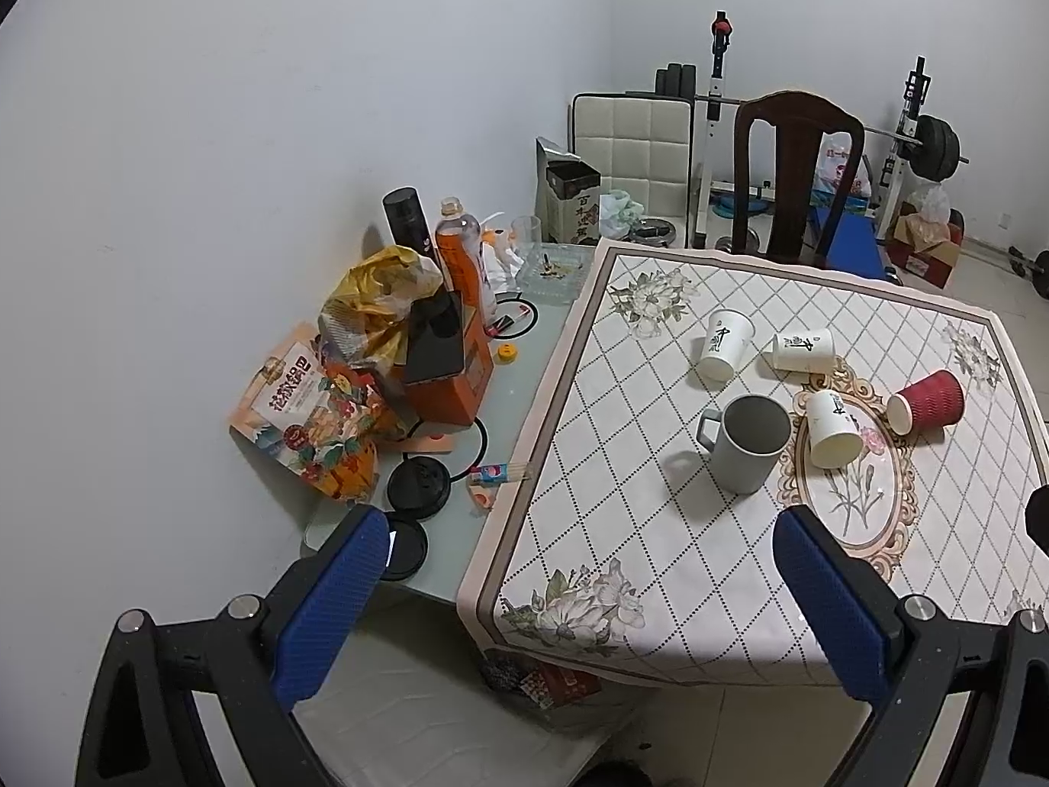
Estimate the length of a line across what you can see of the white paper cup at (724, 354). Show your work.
Physical size ≈ 10.8 cm
Endpoints: (717, 382), (735, 311)
Size in the image = √((735 - 717)² + (382 - 311)²) = 73 px
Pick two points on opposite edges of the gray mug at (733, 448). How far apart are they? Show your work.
Physical size ≈ 11.6 cm
Endpoints: (716, 482), (760, 396)
Size in the image = √((760 - 716)² + (482 - 396)²) = 97 px
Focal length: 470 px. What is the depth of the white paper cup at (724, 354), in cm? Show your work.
Distance from the camera = focal length · physical size / size in the image = 470 · 10.8 / 73 = 69.5 cm
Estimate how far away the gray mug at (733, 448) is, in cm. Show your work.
Distance from the camera = focal length · physical size / size in the image = 470 · 11.6 / 97 = 56.2 cm
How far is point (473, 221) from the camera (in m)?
0.659
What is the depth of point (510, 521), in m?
0.549
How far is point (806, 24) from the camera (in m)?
1.639
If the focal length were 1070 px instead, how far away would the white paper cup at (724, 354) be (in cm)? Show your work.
Distance from the camera = focal length · physical size / size in the image = 1070 · 10.8 / 73 = 158.3 cm
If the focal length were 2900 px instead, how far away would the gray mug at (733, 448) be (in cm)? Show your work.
Distance from the camera = focal length · physical size / size in the image = 2900 · 11.6 / 97 = 346.8 cm
